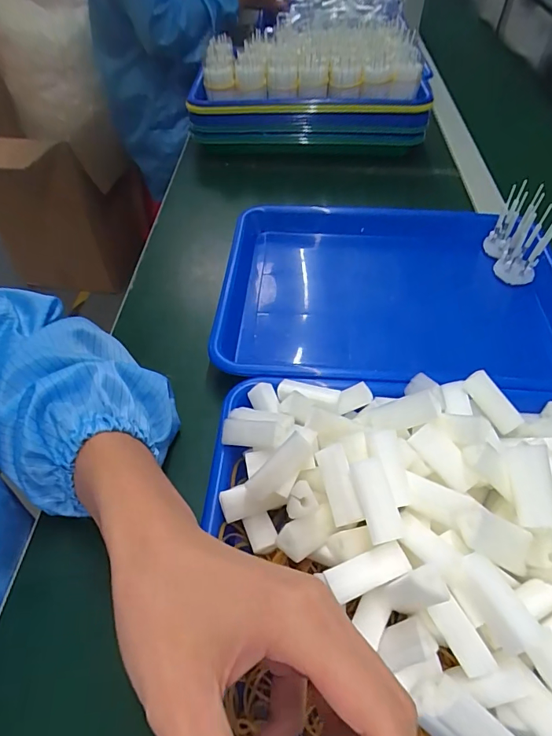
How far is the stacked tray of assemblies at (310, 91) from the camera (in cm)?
65.2
